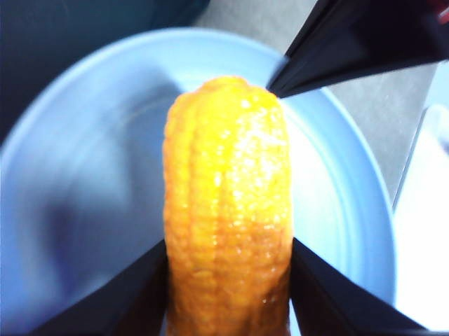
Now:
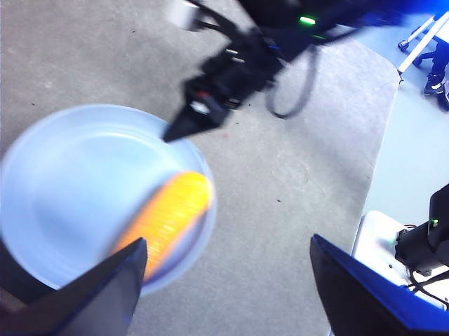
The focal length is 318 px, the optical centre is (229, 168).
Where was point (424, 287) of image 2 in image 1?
out of view
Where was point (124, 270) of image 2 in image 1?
on the gripper
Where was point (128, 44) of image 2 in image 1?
out of view
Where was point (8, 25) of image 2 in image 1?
out of view
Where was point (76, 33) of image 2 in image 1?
out of view
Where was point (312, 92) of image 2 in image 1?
out of view
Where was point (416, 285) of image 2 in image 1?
out of view
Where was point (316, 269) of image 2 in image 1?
on the gripper
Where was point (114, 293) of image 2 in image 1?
on the gripper
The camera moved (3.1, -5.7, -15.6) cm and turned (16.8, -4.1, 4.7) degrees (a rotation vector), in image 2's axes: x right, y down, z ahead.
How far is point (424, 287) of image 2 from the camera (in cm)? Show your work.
Match in image 1: out of view, so can't triangulate
Depth ≈ 46.3 cm
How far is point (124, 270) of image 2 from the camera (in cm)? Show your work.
Match in image 1: it moves with the camera, so can't triangulate
Depth ≈ 9.9 cm
